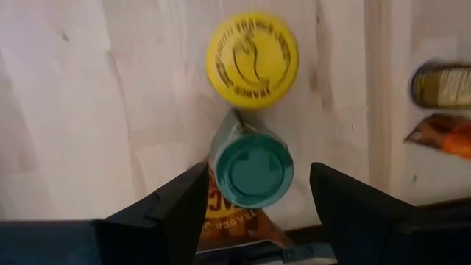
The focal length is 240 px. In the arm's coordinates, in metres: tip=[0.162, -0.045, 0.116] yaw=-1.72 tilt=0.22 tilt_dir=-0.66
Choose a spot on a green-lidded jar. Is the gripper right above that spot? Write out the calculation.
Green-lidded jar: at (251, 168)
Where the gripper would land: (252, 165)
Offset right in the image: about -0.001 m
Offset up in the image: about -0.002 m
Image right, in the arm's axes = (cos(yaw), sin(yaw)) = (cos(-1.72), sin(-1.72)) = (-0.149, -0.989)
Image up, in the arm's axes = (-sin(yaw), cos(yaw)) = (0.989, -0.149)
Move = offset right * image right + offset up * image up = -0.001 * (-0.149, -0.989) + (-0.002) * (0.989, -0.149) = (-0.002, 0.001) m
Goal = tip + move = (0.162, -0.045) + (-0.002, 0.001) = (0.160, -0.044) m
Length of the move = sqrt((-0.002)^2 + 0.001^2) = 0.002 m
Lined up (within 0.02 m)? 0.002 < 0.02, so yes
